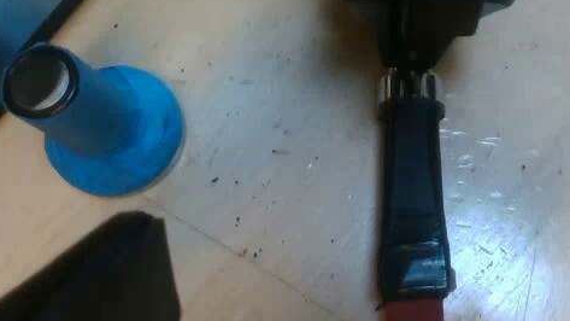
(1) Width across the blue tamper, please. I need it in metres. Return JSON.
Solution: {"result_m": 0.045}
(2) Camera-to-blue tamper range? I need it in metres. Return JSON.
Solution: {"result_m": 0.249}
